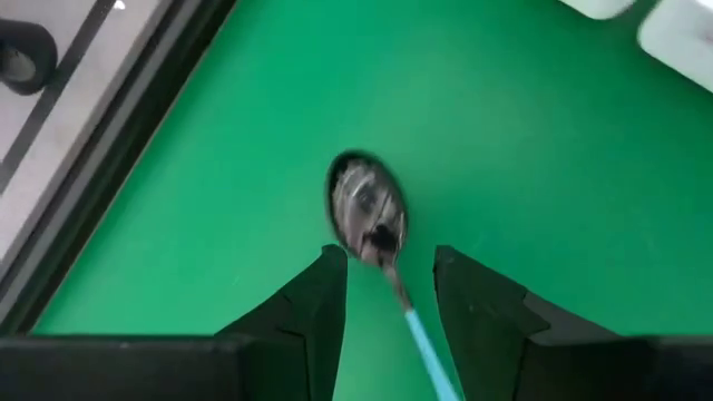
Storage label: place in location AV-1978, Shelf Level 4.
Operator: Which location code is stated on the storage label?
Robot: The stated location code is AV-1978.
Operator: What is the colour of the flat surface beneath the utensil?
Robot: Green
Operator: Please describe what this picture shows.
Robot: A spoon with a metal bowl and a light blue handle lies on a green surface between two dark gripper fingers, with a grey and black structure at the upper left and white objects at the upper right.
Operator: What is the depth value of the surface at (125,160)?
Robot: Around 18.6 centimetres
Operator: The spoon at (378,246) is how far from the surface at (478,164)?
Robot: Around 5.7 centimetres
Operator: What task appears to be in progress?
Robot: The gripper appears to be positioning itself to pick up a spoon.
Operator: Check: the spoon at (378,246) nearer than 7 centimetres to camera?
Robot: Nope
